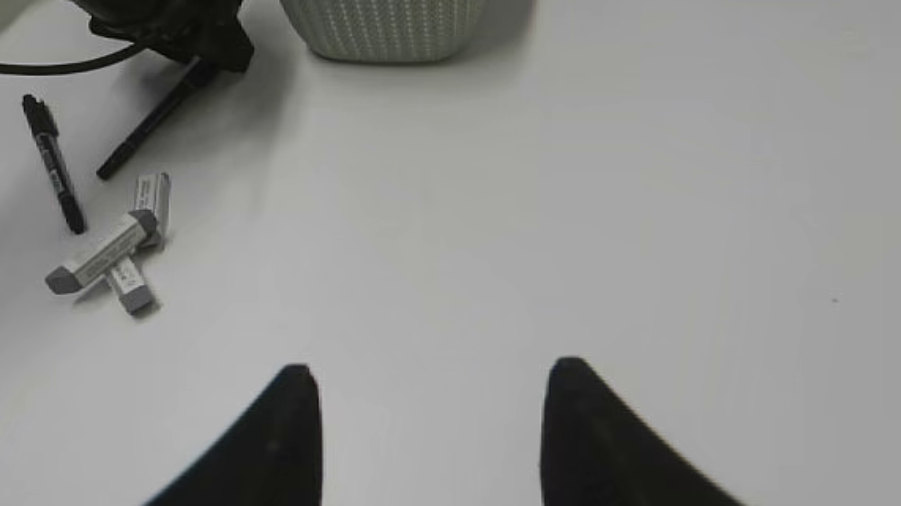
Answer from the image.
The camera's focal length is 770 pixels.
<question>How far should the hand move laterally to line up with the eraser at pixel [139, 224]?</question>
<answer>15.9 centimetres left.</answer>
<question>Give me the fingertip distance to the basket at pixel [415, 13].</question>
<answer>About 41.1 centimetres.</answer>
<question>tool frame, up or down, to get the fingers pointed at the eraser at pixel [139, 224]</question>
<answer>Down.</answer>
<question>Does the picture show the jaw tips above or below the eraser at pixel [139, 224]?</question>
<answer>Below.</answer>
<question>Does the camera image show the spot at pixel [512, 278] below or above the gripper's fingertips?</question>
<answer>Above.</answer>
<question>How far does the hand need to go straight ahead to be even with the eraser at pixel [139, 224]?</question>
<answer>About 30.8 centimetres.</answer>
